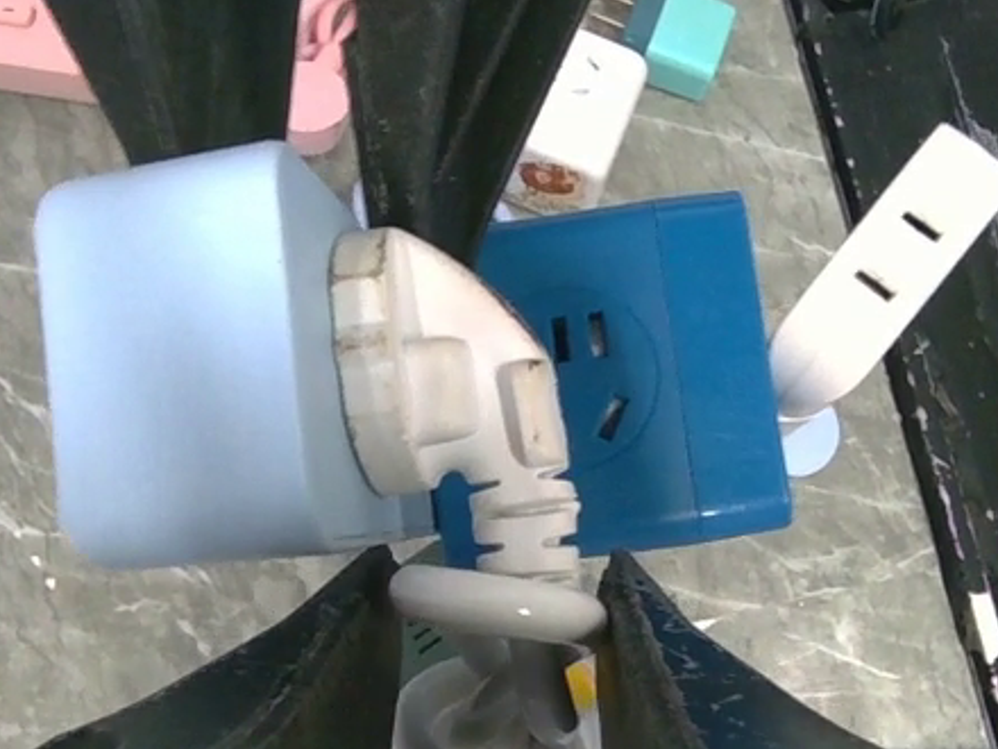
<question>Which lies at a smaller distance from the gripper's fingertips, the white adapter at column 579, row 116 or the plug at column 438, row 382? Return JSON.</question>
<answer>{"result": "plug"}</answer>
<question>Assuming the fingertips can cover 70 millimetres in a straight line, is the dark blue socket cube at column 647, row 377 too far for them to reach? Return JSON.</question>
<answer>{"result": false}</answer>
